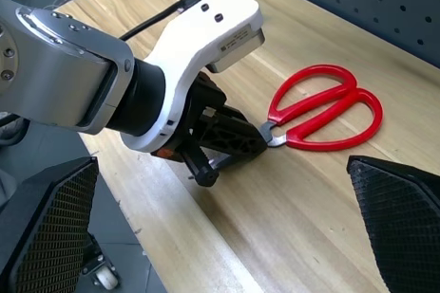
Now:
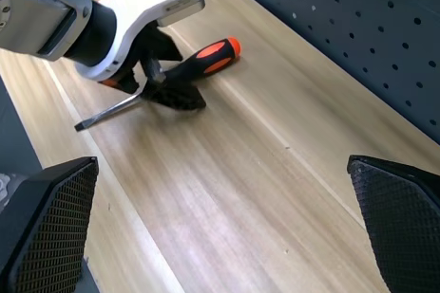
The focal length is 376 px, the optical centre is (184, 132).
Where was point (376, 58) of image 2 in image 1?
[407, 15]
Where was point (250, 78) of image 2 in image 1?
[281, 49]
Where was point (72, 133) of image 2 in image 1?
hidden
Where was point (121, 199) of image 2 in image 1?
hidden
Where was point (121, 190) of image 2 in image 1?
hidden
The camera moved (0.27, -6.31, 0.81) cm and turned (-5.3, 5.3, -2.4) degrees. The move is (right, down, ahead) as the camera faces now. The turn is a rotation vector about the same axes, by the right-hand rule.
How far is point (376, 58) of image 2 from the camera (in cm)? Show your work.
Same point in image 1: (407, 15)
Lens distortion: small
Corrected for the turn = (407, 15) rotated by (5.3, -5.3, 2.4) degrees = (374, -9)
Parallax in y = -9 - 58 = -67 px
Pixels from centre = -9 - 132 = -141 px
Depth = (focal length * move down - pixels from centre * move ahead) / parallax = (376 * (-6.31) - (-141) * 0.81) / (-67) = (-2372.56 - (-114.21)) / (-67) = -2258.35 / (-67) = 33.7 cm
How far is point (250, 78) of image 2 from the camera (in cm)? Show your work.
Same point in image 1: (281, 49)
Lens distortion: small
Corrected for the turn = (281, 49) rotated by (5.3, -5.3, 2.4) degrees = (251, 17)
Parallax in y = 17 - 78 = -61 px
Pixels from centre = 17 - 132 = -115 px
Depth = (focal length * move down - pixels from centre * move ahead) / parallax = (376 * (-6.31) - (-115) * 0.81) / (-61) = (-2372.56 - (-93.15)) / (-61) = -2279.41 / (-61) = 37.4 cm
